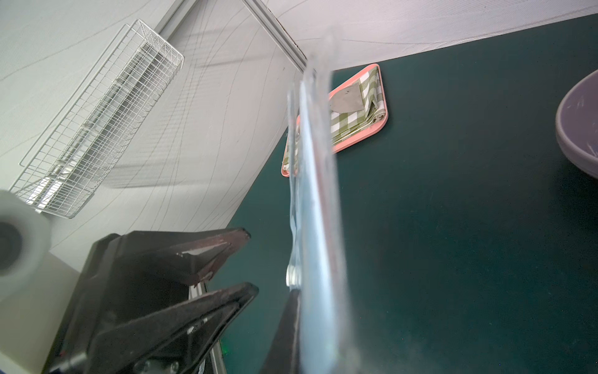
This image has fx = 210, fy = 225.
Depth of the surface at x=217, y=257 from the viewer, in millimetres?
The surface at x=217, y=257 is at a depth of 172 mm.
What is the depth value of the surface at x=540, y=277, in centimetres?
The surface at x=540, y=277 has a depth from the camera of 19.8 cm.
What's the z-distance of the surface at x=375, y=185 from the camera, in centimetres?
The z-distance from the camera to the surface at x=375, y=185 is 37.1 cm.
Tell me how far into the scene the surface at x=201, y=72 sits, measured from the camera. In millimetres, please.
In this image, the depth of the surface at x=201, y=72 is roughly 563 mm.
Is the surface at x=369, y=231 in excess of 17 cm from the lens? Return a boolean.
true
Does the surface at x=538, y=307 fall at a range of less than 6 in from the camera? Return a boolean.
false
